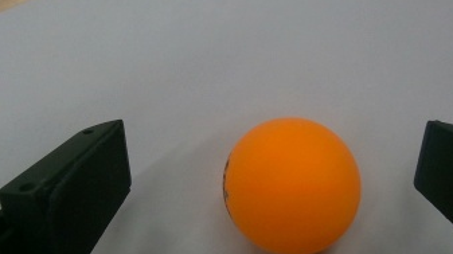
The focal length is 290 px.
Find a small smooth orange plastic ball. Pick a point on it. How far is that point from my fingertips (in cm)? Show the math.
Where the fingertips would meet: pixel (267, 142), depth: about 11.2 cm
Small smooth orange plastic ball: pixel (293, 186), depth: about 7.4 cm
Ahead = object depth - fingertip depth = 7.4 - 11.2 = -3.8 cm
Right of the fingertips: about 0.3 cm
Down from the fingertips: about 0.9 cm
Distance = sqrt(ahead^2 + right^2 + down^2) = sqrt((-3.8)^2 + 0.3^2 + 0.9^2) = 3.9 cm
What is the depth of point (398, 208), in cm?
10.5
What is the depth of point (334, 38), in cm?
15.1
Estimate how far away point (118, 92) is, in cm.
12.9
